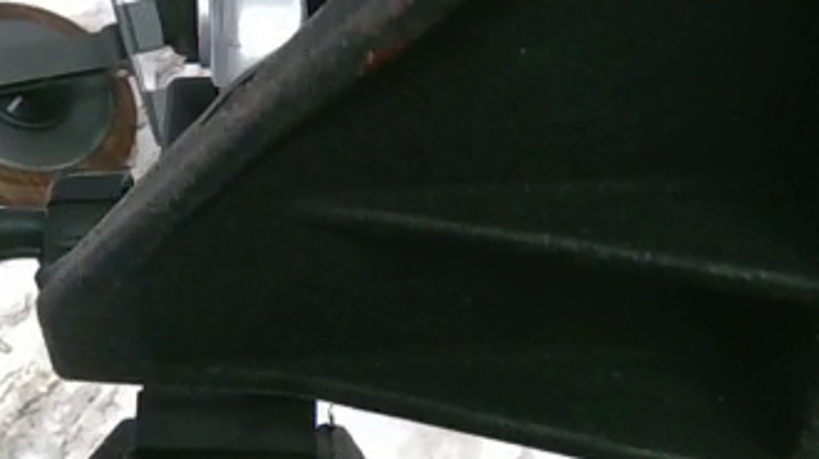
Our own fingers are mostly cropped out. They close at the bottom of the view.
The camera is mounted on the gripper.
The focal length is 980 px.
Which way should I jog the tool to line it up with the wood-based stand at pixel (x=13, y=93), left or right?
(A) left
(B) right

A

